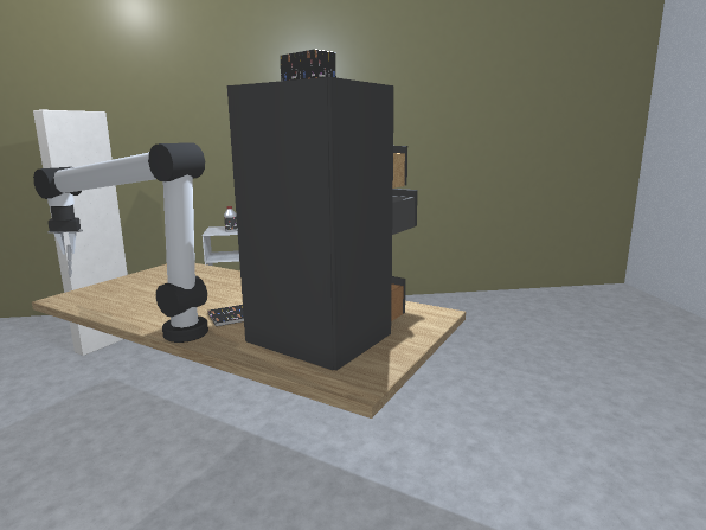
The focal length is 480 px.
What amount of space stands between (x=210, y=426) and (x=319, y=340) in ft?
4.533

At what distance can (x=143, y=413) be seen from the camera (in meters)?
2.385

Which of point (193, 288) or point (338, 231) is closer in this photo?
point (338, 231)

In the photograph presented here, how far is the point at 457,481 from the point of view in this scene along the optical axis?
1899mm

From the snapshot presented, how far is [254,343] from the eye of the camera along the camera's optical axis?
51.32 inches

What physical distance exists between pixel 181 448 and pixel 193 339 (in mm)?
1034

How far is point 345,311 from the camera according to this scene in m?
1.152

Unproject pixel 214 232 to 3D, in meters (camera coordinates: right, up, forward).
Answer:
(-0.784, 0.181, 2.738)

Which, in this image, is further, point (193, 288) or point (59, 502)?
point (59, 502)

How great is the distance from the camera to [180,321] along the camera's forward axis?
52.31 inches

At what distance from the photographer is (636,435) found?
2.170 metres

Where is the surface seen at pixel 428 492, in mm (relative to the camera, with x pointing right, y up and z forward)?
(286, -866, 1845)

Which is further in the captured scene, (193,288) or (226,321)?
(226,321)

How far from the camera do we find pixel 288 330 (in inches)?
47.86

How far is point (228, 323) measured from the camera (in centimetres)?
144.2

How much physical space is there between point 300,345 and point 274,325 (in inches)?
3.64

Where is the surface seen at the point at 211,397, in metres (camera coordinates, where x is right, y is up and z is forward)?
(-0.736, -0.689, 2.516)

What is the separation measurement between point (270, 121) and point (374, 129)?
0.245 m

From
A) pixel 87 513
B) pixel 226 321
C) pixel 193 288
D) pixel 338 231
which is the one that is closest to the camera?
pixel 338 231

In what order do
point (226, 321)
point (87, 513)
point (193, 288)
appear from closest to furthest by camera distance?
point (193, 288), point (226, 321), point (87, 513)

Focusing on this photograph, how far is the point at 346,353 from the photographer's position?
3.883 feet

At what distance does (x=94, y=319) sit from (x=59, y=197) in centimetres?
39.9

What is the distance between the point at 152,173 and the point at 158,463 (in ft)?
4.428
